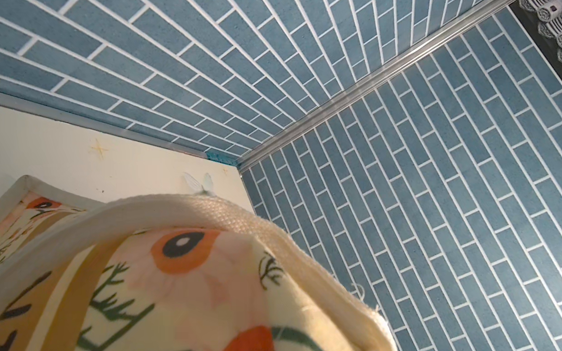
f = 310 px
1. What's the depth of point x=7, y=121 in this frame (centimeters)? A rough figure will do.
Roughly 41 centimeters.
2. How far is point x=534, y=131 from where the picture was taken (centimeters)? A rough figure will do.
The camera is 69 centimeters from point x=534, y=131.
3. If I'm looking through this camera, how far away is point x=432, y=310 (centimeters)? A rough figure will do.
73 centimeters.
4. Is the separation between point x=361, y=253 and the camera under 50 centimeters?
No.
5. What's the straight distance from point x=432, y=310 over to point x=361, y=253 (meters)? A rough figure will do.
Straight line: 0.21 meters.
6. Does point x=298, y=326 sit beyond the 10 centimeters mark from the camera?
No.
